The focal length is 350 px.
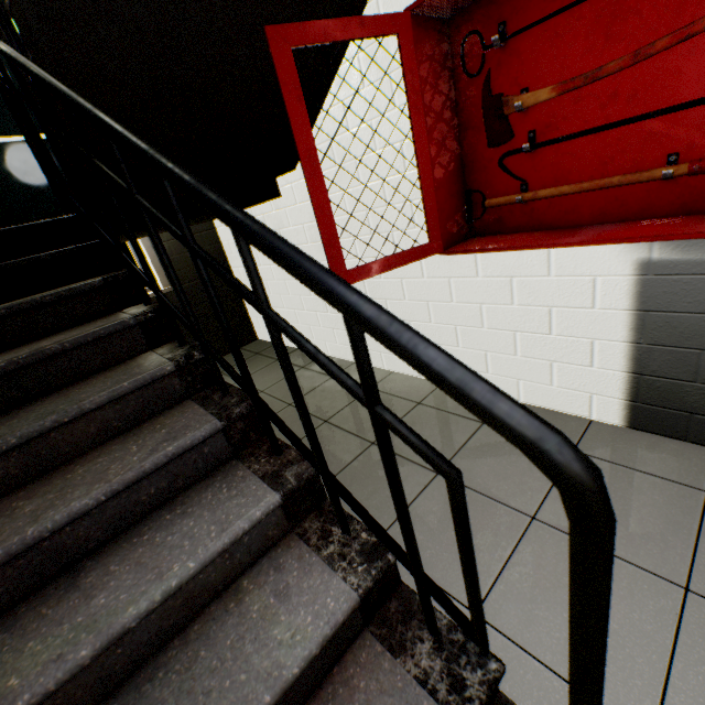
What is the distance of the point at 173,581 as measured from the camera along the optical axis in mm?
901

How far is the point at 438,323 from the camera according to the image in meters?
2.50

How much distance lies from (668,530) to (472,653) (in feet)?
3.45

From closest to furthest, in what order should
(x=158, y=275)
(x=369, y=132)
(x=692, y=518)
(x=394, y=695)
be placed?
1. (x=394, y=695)
2. (x=692, y=518)
3. (x=369, y=132)
4. (x=158, y=275)

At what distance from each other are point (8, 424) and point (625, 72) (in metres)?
2.54

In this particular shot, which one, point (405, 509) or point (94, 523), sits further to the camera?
point (94, 523)

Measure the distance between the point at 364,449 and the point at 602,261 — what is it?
1.63 meters

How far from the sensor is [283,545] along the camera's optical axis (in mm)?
1120

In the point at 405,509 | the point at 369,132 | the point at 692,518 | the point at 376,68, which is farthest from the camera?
the point at 369,132

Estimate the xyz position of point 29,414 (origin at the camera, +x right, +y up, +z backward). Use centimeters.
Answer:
(-114, -22, -124)

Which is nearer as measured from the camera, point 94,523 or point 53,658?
point 53,658

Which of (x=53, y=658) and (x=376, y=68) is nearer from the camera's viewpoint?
(x=53, y=658)

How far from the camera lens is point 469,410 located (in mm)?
474

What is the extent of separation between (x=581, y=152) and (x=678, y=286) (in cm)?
70

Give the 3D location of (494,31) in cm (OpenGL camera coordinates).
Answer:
(62, 140, -154)

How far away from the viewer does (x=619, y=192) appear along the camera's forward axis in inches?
58.1

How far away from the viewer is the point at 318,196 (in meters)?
1.52

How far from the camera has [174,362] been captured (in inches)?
54.7

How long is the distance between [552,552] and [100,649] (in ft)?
4.95

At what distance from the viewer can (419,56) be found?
1.55 m

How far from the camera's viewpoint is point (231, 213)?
71cm

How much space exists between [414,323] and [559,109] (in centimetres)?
148

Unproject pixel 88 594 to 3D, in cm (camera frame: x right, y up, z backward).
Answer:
(-69, -63, -92)
